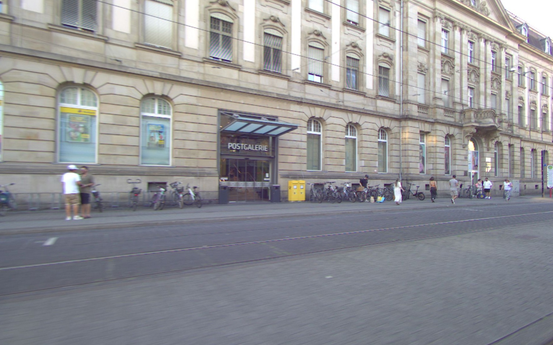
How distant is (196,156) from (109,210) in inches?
208

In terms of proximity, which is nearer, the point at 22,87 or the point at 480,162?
the point at 22,87

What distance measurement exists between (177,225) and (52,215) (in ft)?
16.4

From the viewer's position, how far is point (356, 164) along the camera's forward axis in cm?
2261

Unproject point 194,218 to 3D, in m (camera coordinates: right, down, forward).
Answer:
(-2.68, 1.45, 9.84)

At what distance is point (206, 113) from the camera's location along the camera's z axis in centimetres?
1657

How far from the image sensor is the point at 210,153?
16640mm

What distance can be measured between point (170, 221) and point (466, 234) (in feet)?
26.9

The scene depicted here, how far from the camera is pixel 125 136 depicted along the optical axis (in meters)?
14.5

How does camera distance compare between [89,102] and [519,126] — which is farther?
[519,126]

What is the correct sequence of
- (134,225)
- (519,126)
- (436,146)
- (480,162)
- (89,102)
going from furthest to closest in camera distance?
(519,126) > (480,162) > (436,146) > (89,102) > (134,225)

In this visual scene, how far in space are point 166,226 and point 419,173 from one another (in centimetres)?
2187

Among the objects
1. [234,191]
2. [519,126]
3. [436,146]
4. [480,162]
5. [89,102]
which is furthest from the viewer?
[519,126]

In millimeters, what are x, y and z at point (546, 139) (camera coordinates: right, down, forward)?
(35724, -4195, 39323)

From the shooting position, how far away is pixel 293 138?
19423 millimetres

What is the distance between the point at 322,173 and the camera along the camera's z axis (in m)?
20.3

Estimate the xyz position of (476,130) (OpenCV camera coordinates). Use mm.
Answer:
(19011, -3844, 28306)

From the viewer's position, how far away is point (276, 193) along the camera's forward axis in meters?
18.2

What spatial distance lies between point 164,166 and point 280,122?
6.40 m

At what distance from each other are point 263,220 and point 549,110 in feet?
159

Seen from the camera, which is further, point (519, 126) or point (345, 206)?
point (519, 126)

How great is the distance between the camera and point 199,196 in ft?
46.6

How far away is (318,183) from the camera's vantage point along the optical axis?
20.4m
